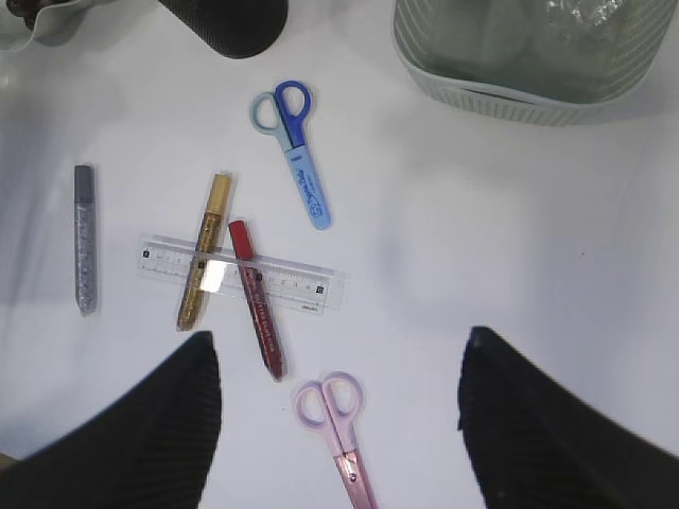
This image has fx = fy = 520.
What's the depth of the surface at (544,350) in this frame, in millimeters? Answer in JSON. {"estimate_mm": 364}
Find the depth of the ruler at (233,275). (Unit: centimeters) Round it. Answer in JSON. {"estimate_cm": 42}
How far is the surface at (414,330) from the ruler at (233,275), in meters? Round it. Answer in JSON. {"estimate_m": 0.15}
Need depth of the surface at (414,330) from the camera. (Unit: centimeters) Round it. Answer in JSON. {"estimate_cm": 39}
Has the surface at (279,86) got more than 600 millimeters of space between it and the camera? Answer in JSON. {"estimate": false}
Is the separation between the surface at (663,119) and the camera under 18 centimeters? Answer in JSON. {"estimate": false}
